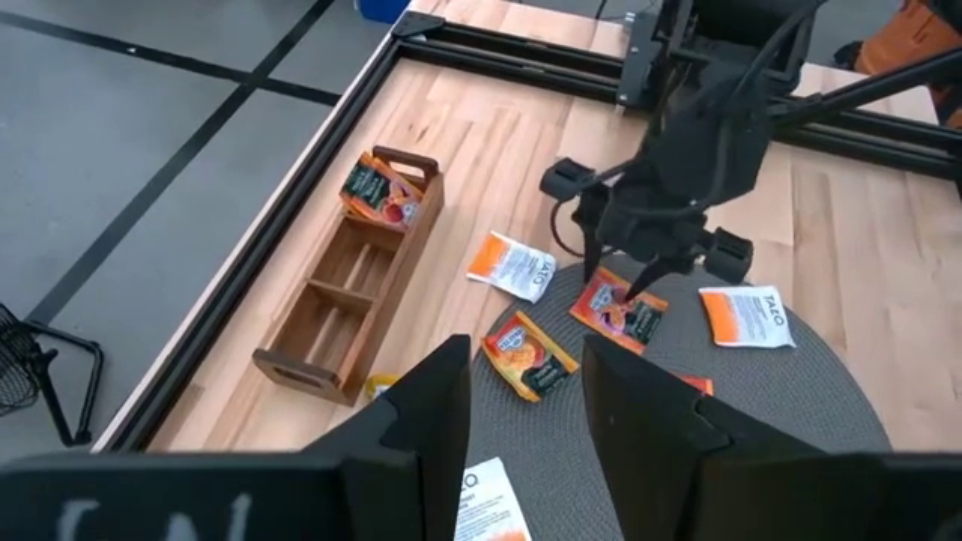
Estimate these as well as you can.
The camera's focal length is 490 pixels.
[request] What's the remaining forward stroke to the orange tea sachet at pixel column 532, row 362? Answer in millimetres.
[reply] Roughly 284 millimetres ahead of the tips.
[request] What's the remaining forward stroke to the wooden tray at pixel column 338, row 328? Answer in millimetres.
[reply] Roughly 310 millimetres ahead of the tips.
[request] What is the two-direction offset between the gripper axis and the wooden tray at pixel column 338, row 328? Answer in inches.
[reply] Go 5.8 inches left and 5.7 inches down.
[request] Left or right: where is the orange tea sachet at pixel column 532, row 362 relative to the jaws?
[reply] My answer: right.
